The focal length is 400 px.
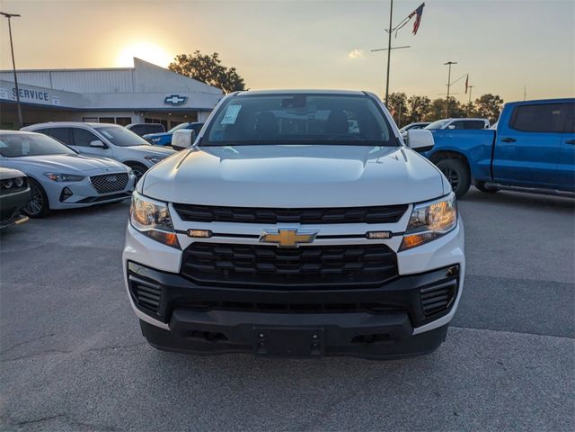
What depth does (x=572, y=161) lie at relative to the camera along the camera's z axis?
6.92 metres

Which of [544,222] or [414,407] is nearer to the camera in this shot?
[414,407]

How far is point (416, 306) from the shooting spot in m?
1.96

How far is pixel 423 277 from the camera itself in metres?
1.97

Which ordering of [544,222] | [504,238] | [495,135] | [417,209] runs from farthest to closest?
[495,135], [544,222], [504,238], [417,209]

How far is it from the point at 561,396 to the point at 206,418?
77.8 inches

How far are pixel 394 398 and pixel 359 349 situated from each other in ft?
1.72

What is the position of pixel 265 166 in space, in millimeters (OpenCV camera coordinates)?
(-124, -275, 2270)

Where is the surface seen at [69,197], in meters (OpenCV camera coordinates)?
(-3.57, -0.30, 6.61)

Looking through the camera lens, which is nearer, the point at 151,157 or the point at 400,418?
the point at 400,418

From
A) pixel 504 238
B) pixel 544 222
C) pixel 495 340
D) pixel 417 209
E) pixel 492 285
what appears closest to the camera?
pixel 417 209

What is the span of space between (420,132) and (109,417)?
309 cm

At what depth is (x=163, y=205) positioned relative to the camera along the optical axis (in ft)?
6.84

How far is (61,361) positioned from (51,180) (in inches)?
187

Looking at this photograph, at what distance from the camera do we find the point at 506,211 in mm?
7477

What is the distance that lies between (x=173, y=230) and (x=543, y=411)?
217cm

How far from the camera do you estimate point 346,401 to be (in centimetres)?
224

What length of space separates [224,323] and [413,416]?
1134 mm

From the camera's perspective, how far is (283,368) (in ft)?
8.27

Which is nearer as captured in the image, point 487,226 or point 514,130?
point 487,226

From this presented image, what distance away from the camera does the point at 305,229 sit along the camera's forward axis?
75.5 inches

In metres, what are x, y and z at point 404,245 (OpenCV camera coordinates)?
(0.57, 0.14, 1.96)

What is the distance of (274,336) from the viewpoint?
191cm
